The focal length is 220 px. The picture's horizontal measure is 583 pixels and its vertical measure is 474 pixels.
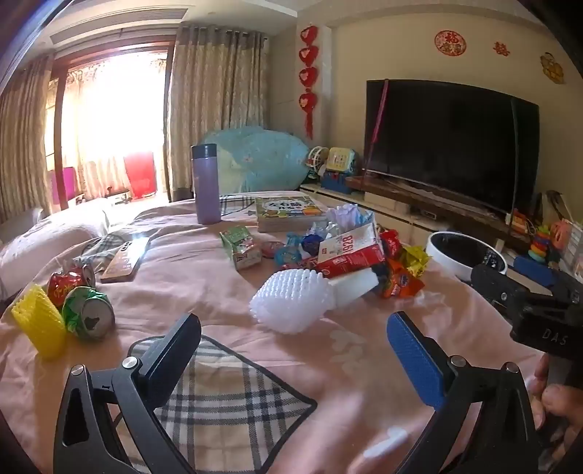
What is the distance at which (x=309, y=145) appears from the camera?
77.39 inches

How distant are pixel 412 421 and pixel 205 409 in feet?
0.597

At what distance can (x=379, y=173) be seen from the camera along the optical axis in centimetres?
149.0

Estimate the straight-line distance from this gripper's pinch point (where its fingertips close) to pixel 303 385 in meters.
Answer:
0.103

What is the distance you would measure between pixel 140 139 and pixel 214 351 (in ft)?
11.761

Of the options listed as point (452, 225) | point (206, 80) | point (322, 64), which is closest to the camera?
point (452, 225)

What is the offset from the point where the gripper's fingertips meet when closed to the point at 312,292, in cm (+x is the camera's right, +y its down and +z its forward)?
(1.7, 0.8, 9.3)

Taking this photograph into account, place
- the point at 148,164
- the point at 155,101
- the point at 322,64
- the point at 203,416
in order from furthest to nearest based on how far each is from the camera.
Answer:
the point at 148,164
the point at 155,101
the point at 322,64
the point at 203,416

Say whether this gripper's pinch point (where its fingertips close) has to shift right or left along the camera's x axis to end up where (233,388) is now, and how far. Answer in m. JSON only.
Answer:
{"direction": "left", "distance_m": 0.057}

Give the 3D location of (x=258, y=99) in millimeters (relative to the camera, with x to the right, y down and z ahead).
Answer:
(-448, -1799, 2237)

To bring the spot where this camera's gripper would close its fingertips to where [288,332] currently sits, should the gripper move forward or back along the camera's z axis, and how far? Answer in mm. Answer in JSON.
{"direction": "forward", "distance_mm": 95}

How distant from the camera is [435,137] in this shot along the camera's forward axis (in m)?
1.061

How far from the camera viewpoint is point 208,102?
75.26 inches

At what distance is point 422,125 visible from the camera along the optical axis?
3.599ft

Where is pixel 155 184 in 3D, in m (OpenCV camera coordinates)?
(-2.209, -1.036, 2.952)

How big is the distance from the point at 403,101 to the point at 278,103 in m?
1.590

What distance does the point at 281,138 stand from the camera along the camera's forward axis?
1.866 m

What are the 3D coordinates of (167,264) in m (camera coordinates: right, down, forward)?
(-0.229, 0.027, 0.358)

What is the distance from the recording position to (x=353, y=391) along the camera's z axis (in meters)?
0.171

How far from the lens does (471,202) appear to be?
1.018 meters

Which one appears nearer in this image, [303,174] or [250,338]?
[250,338]

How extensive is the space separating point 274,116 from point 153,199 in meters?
2.057

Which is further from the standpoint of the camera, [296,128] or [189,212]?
[296,128]

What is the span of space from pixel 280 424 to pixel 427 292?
27.2 cm

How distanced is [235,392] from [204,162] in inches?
18.70

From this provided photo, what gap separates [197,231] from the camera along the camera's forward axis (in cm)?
48.4

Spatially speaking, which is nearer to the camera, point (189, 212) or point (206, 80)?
point (189, 212)
